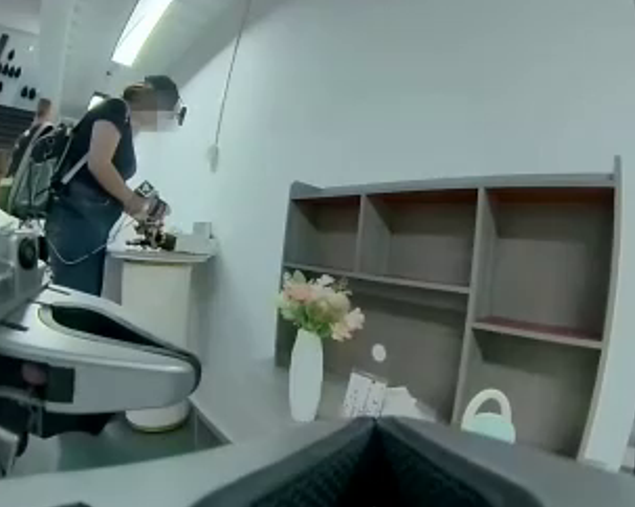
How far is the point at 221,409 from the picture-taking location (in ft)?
2.248

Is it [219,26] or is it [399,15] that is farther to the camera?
[219,26]

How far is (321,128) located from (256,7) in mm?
1432

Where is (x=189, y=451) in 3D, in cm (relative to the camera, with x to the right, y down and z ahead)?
(-53.4, 77.4, 112.0)

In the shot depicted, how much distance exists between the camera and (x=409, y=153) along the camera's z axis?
2.776 ft

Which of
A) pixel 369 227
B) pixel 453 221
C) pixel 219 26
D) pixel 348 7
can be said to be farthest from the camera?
pixel 219 26

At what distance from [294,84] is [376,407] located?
1.321 meters

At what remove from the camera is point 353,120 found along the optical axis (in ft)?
3.381

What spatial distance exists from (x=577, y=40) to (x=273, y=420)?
113.7 centimetres

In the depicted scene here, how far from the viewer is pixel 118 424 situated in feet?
4.037

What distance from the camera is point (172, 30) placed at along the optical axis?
261.5 cm

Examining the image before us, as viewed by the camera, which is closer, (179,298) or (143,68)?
(179,298)

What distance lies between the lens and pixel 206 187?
1902 millimetres

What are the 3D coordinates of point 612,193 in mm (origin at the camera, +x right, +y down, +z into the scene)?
(506, -113, 400)

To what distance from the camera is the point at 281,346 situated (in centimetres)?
100.9

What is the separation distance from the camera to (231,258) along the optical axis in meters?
1.566

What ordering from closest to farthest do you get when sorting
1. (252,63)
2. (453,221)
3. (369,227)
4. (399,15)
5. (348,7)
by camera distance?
(453,221) → (369,227) → (399,15) → (348,7) → (252,63)

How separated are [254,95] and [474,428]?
174.7cm

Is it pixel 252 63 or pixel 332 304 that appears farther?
pixel 252 63

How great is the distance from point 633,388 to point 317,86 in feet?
4.542

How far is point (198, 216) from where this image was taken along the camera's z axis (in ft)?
6.399

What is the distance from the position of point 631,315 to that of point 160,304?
1.514m

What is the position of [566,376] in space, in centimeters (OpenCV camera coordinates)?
(50.5, 25.5, 49.7)
